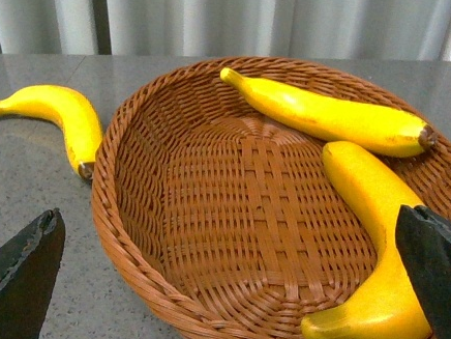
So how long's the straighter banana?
7.0 in
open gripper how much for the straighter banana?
1.6 in
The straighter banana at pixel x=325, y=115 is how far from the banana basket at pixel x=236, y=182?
4.0 in
